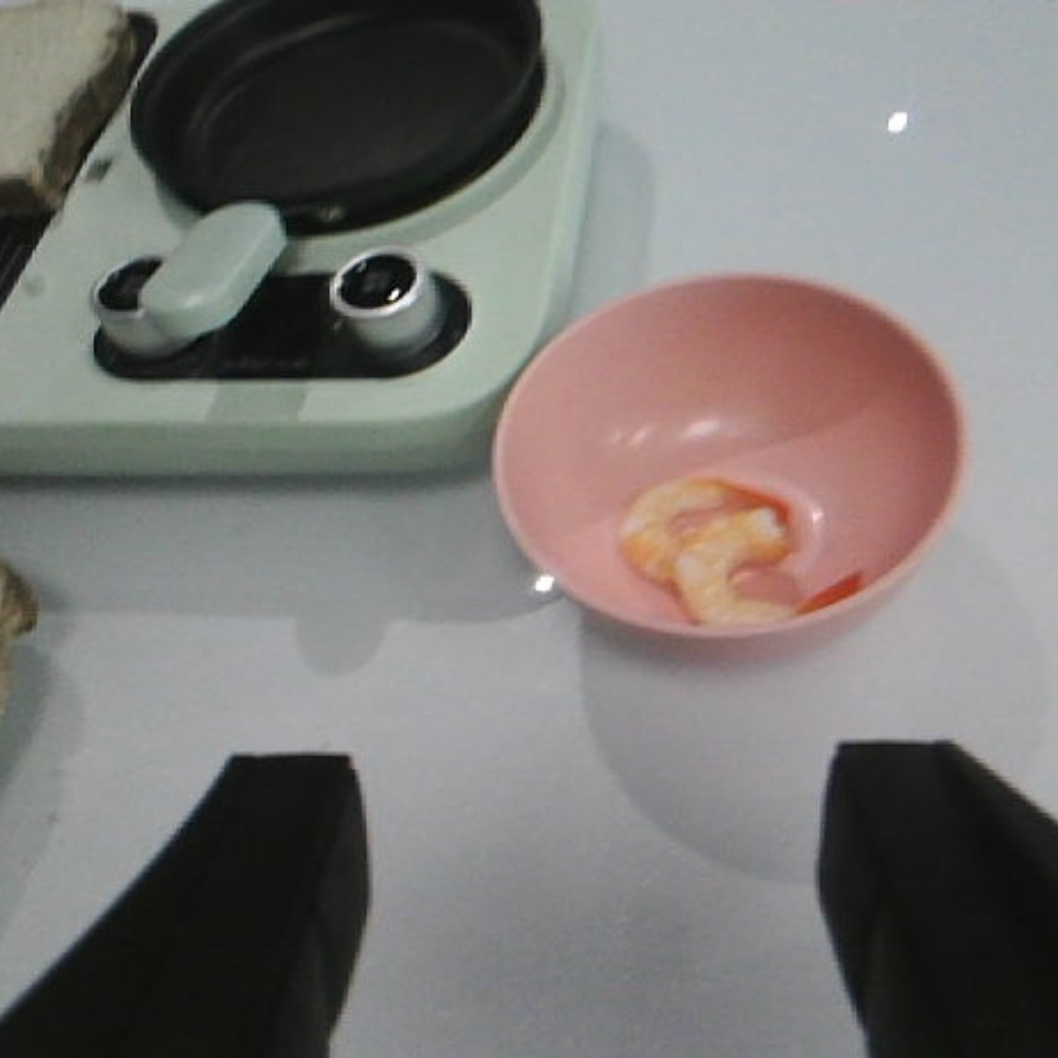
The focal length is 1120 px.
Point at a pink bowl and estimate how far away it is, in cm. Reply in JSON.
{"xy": [768, 383], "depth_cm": 36.4}
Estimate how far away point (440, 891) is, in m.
0.32
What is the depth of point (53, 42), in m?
0.48
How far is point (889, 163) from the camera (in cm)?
45.3
